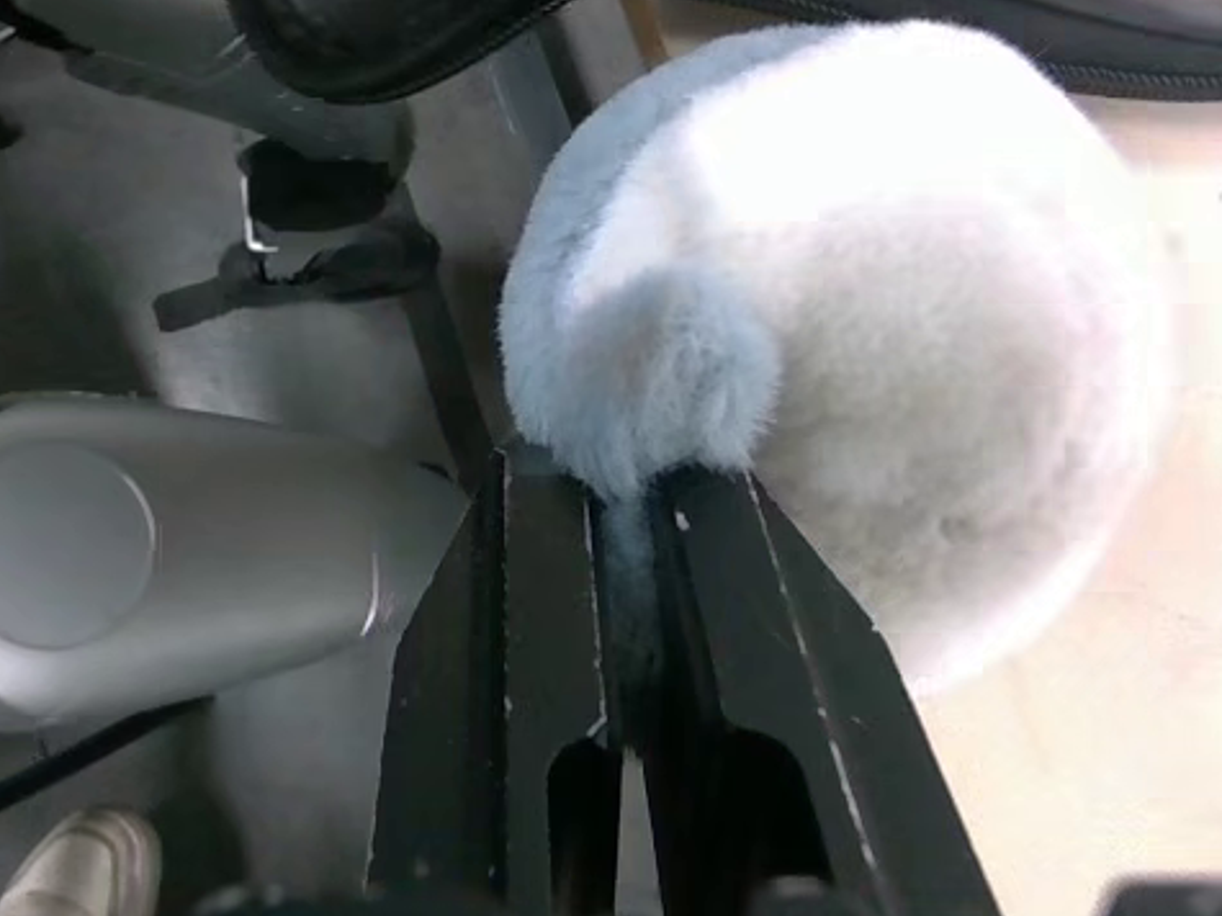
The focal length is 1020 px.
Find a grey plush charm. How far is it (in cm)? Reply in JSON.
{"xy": [834, 261], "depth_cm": 9.1}
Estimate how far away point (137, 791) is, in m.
0.88
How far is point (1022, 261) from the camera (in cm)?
9.1
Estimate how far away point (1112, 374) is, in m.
0.09
